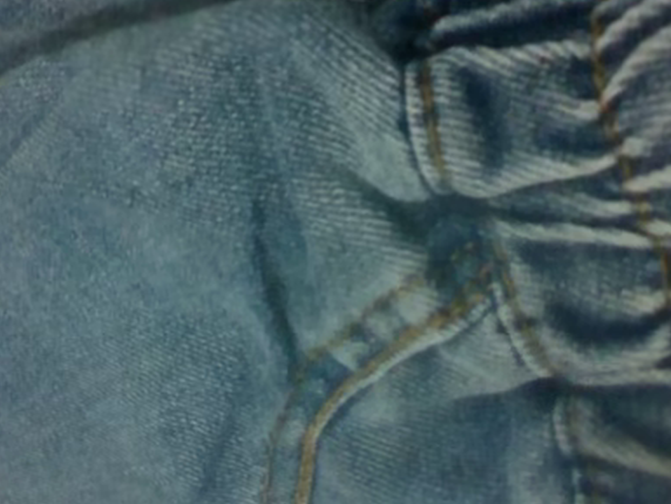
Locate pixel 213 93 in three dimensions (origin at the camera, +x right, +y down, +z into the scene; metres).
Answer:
(-0.018, -0.023, 0.157)

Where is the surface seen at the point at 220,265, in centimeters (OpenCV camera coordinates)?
(-1.9, 0.2, 17.1)

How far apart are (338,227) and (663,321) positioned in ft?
0.154

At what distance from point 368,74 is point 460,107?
14 millimetres

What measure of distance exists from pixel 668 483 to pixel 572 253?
0.031 m

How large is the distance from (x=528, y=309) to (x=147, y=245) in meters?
0.071

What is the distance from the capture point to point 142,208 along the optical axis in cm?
17.6

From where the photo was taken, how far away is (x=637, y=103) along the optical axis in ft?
0.402

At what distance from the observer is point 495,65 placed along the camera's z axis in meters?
0.131

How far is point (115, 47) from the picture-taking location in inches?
6.80

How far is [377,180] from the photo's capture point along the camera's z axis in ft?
0.476

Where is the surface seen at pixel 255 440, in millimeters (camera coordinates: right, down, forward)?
(-14, 33, 186)

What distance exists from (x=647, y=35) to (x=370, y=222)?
0.147ft

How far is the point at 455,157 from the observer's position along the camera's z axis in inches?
5.37

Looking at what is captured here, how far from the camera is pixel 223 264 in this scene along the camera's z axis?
0.170 metres

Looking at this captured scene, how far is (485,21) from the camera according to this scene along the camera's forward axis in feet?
0.439

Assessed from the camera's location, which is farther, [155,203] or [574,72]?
[155,203]

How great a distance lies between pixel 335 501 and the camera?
178 mm

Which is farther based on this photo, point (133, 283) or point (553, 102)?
point (133, 283)

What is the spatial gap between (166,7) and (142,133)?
0.020 metres
